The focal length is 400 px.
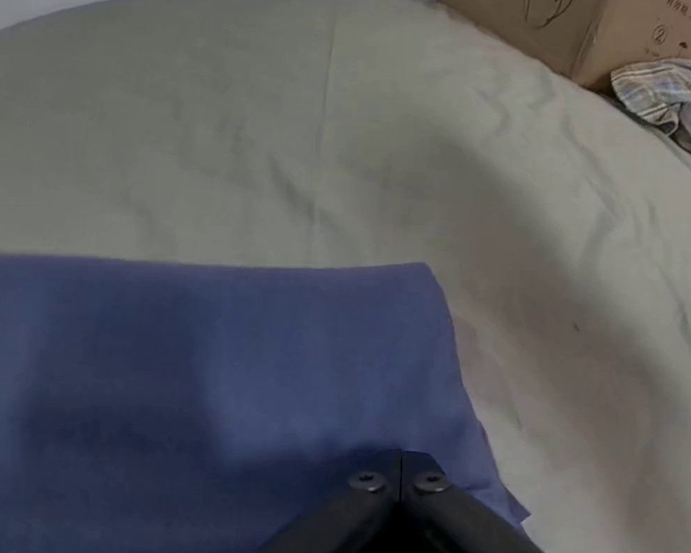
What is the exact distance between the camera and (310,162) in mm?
245

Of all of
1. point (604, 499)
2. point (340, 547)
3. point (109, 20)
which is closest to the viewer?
point (340, 547)

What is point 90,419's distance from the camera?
11.9cm

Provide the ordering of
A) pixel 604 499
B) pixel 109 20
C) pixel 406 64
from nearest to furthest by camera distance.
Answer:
pixel 604 499, pixel 406 64, pixel 109 20

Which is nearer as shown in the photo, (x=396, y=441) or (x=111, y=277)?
(x=396, y=441)

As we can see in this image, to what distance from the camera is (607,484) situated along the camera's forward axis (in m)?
0.12

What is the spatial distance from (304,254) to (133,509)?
0.430 ft

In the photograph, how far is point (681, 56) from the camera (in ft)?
1.56

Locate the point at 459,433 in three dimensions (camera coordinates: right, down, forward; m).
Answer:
(0.039, 0.056, 0.129)

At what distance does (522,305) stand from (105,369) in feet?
0.61

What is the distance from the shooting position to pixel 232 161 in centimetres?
23.9

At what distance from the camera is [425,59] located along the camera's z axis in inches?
17.16

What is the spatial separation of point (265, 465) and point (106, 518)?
0.193 feet

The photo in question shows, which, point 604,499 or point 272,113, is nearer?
point 604,499

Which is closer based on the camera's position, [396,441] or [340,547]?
[340,547]

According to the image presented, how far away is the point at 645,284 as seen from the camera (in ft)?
0.67

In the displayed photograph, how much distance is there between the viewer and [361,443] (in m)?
0.12

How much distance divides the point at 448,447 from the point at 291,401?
0.184 feet

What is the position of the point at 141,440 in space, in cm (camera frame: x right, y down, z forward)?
(-7.1, 5.5, 11.8)

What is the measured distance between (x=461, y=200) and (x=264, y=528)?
0.672 ft

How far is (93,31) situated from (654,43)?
36.23 inches

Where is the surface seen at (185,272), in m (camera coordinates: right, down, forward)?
(-0.065, -0.002, 0.153)

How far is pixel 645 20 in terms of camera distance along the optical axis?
428 mm
